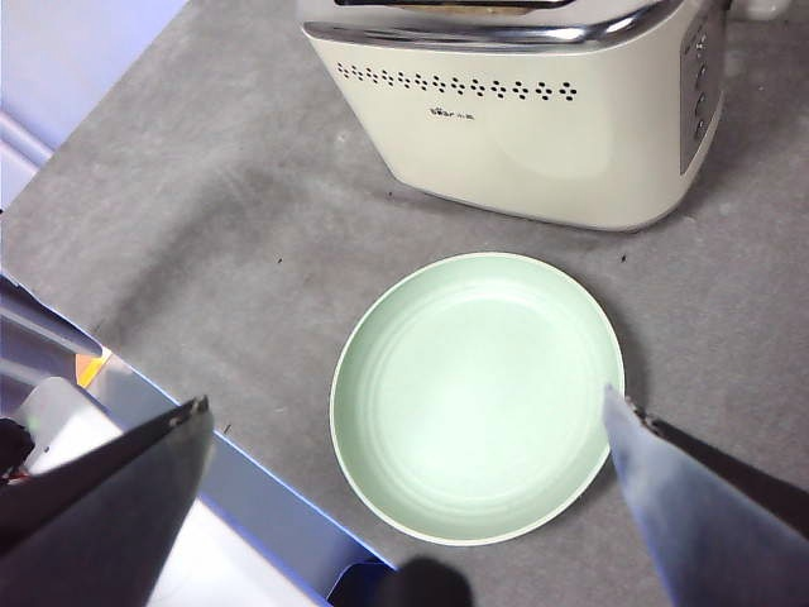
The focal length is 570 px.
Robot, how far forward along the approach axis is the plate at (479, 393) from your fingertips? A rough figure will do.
roughly 23 cm
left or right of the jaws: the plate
right
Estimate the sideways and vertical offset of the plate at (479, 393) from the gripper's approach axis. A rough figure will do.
5 cm to the right, 13 cm down
